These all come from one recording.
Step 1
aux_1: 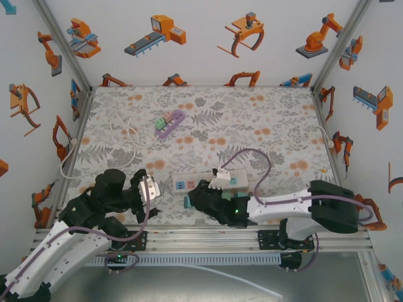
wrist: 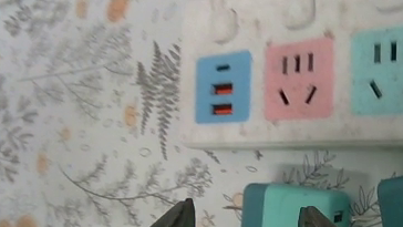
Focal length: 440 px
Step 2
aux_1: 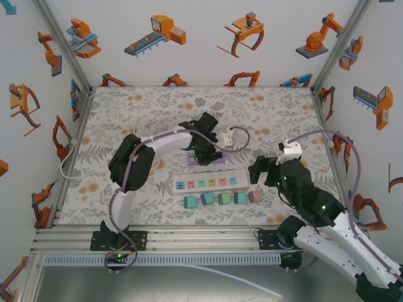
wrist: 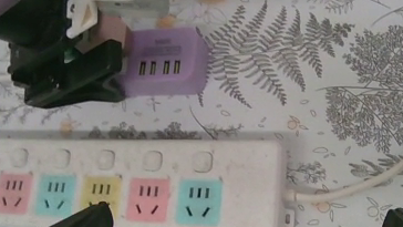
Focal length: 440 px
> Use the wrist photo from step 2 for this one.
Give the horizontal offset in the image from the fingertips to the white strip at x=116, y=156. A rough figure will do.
Left: 11 cm
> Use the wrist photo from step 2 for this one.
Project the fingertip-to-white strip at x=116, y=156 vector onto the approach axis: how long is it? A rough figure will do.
15 cm
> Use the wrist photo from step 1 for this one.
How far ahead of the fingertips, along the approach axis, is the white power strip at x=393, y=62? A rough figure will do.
5 cm
